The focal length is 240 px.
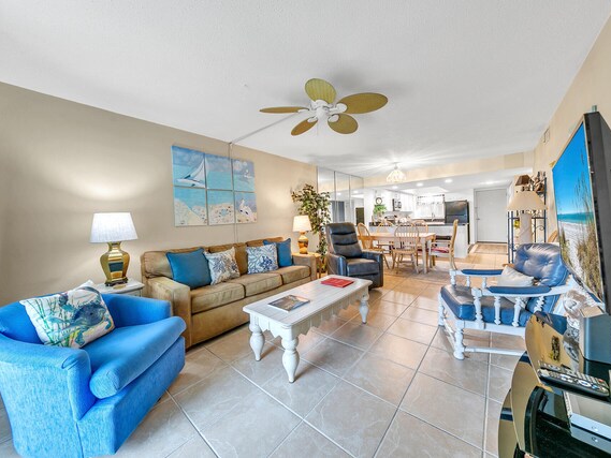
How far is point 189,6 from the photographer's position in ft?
4.38

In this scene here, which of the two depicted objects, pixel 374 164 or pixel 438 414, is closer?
pixel 438 414

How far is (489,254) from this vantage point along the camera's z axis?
19.7 ft

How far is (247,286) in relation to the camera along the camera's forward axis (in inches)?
106

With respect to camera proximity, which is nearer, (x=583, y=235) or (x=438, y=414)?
(x=583, y=235)

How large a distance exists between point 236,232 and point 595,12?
3.82m

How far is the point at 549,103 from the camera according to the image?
2523 millimetres

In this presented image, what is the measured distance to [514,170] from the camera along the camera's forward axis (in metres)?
4.73

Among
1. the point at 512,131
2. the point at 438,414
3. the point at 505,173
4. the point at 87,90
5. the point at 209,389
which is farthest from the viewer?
the point at 505,173

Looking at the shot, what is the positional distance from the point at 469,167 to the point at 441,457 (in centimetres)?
542

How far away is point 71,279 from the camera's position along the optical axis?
2.27 metres

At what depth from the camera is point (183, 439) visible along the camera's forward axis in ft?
4.29

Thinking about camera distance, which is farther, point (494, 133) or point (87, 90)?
point (494, 133)

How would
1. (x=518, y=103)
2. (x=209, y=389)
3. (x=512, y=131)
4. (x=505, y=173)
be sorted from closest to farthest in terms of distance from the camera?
(x=209, y=389) < (x=518, y=103) < (x=512, y=131) < (x=505, y=173)

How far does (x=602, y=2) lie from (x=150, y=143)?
12.5 ft

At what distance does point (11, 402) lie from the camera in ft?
3.90

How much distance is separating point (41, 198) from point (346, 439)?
9.88ft

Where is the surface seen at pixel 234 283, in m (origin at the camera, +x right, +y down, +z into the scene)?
(-0.78, 0.61, 2.65)

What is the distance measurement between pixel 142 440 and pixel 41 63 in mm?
2606

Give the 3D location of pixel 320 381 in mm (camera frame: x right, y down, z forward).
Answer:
(110, 1086, 1700)

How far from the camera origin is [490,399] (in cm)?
146

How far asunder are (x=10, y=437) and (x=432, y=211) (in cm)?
1020

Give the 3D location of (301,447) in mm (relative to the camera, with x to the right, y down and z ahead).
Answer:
(-20, 1123, 1225)
